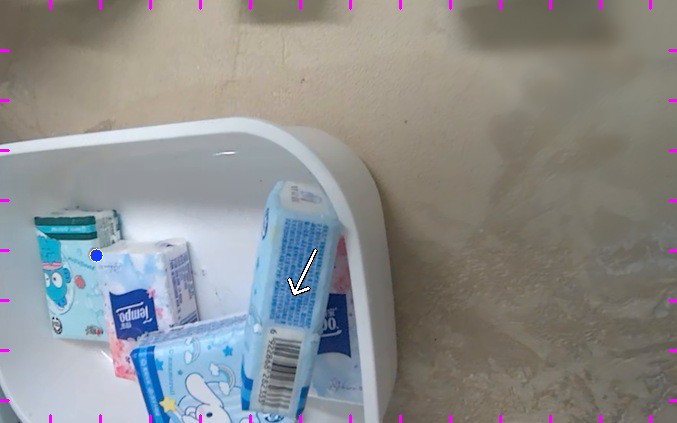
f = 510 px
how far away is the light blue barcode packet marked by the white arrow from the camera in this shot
18.4 centimeters
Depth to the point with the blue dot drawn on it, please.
28.4 centimeters
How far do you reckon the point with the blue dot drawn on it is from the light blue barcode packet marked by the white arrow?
15.8 centimeters
